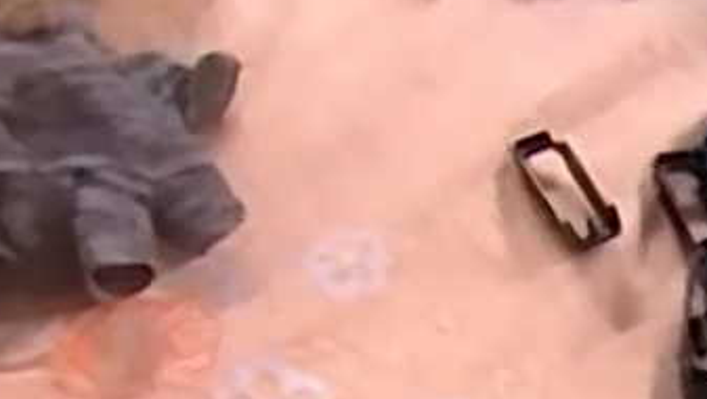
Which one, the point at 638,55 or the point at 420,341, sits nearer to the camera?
the point at 420,341

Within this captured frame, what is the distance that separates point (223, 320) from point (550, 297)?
0.10 m

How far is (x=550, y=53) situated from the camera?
0.57 meters

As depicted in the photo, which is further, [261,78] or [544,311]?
[261,78]

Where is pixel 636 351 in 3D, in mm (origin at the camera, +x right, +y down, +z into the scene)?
(82, 44, 475)

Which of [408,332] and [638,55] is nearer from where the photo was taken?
[408,332]

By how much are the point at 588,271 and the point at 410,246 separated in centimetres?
5.4

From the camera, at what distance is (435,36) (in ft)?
1.87

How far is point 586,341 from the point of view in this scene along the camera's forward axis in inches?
18.70

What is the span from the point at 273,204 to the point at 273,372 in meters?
0.07

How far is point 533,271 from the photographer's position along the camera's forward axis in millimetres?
488

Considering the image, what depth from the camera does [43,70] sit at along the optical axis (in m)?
0.51

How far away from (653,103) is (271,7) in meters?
0.14

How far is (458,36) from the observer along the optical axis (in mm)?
571

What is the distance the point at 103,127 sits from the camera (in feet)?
1.58

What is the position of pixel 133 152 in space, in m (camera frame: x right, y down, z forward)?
(-0.067, -0.014, 0.481)

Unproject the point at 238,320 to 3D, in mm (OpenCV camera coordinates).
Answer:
(-34, 35, 464)

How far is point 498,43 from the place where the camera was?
1.867ft

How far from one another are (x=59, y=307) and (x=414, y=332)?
104mm

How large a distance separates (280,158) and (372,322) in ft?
0.24

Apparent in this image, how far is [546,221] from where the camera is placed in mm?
504
